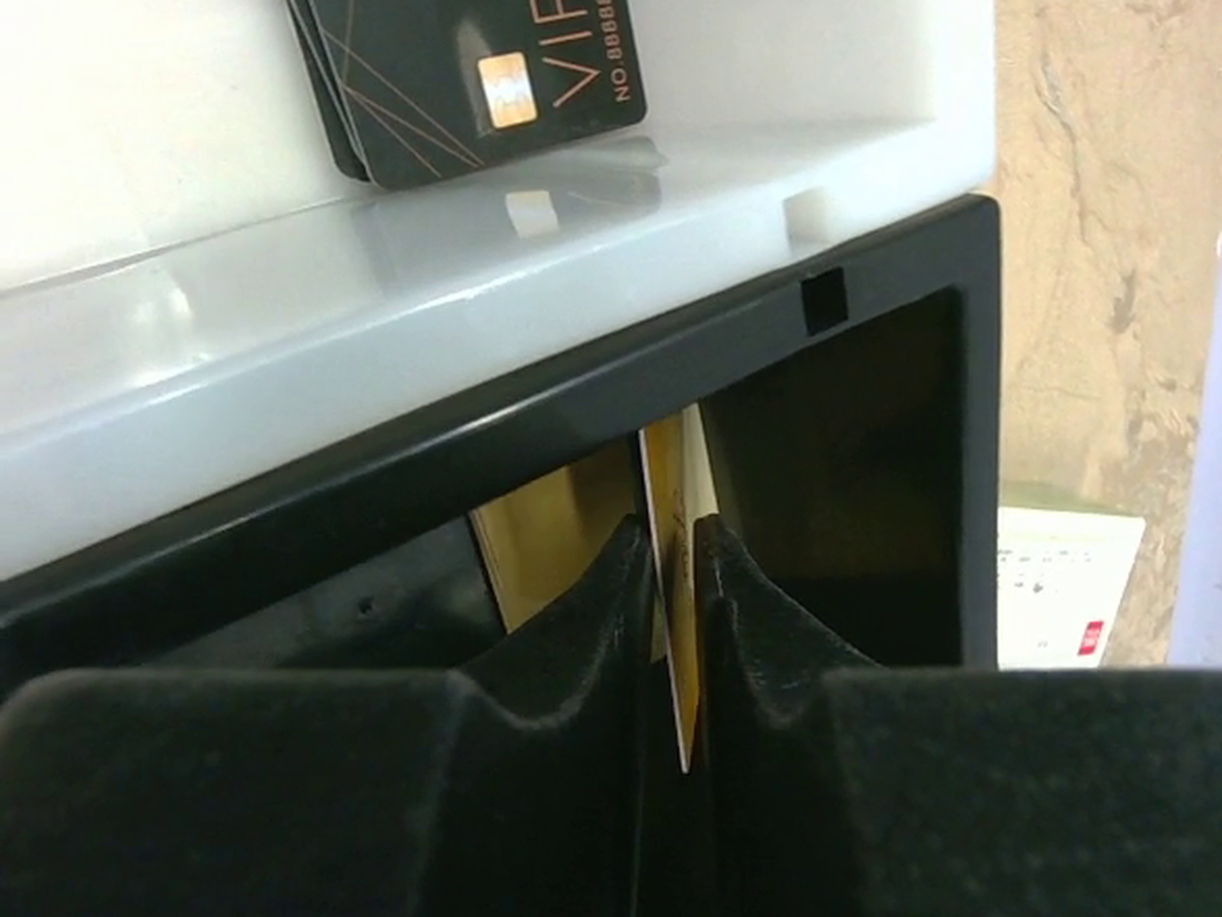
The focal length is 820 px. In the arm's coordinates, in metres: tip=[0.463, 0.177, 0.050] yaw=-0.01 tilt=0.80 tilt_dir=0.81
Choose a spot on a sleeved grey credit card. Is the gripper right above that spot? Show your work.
Sleeved grey credit card: pixel (468, 50)
Where the gripper would land: (581, 472)
Error right in the image ≈ -0.021 m
Error up in the image ≈ 0.081 m
Image right, in the arm's axes = (cos(yaw), sin(yaw)) = (cos(-0.01), sin(-0.01)) = (1.000, -0.010)
Image up, in the arm's axes = (-sin(yaw), cos(yaw)) = (0.010, 1.000)
Move = error right × image right + error up × image up = -0.021 × (1.000, -0.010) + 0.081 × (0.010, 1.000) = (-0.020, 0.081) m
New position = tip + move = (0.463, 0.177) + (-0.020, 0.081) = (0.443, 0.258) m
Length of the move = √((-0.020)² + 0.081²) = 0.083 m
Lined up (within 0.02 m)? 0.083 ≥ 0.02, so no
